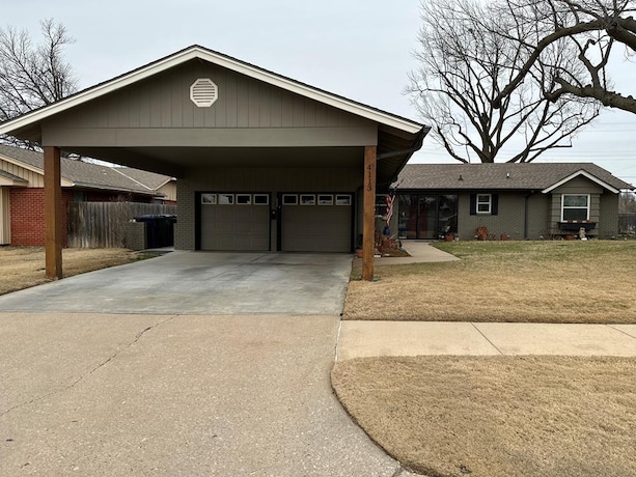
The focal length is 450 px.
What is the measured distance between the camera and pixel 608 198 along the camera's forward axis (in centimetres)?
2083

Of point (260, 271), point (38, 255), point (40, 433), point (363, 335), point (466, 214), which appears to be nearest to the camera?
point (40, 433)

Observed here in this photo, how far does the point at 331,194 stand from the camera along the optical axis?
50.9 ft

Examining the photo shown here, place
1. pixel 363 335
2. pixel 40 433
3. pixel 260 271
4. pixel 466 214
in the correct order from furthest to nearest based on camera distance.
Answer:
pixel 466 214 → pixel 260 271 → pixel 363 335 → pixel 40 433

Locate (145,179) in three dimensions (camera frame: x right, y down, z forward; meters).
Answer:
(-10.75, -3.66, 27.95)

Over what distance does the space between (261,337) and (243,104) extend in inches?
208

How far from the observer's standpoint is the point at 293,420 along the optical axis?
3.24m

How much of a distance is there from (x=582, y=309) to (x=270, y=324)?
4344 mm

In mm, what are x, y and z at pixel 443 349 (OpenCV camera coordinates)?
(1317, 1170, 4719)

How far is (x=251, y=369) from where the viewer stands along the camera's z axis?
422 cm

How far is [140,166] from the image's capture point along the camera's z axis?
13446 mm

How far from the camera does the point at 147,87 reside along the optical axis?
889cm

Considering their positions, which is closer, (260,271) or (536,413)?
(536,413)

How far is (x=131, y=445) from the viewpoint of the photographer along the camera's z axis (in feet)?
9.49

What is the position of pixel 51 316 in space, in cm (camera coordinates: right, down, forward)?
(-370, 109, 621)

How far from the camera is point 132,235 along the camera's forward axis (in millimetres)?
16351

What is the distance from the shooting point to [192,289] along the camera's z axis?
8.29 m

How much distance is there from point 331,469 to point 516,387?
1.82 meters

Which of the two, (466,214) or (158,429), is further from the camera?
(466,214)

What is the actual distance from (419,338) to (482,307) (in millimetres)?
1742

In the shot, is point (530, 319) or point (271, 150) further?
point (271, 150)

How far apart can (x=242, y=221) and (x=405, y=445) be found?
13680 millimetres

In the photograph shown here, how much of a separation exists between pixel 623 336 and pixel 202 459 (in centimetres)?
491
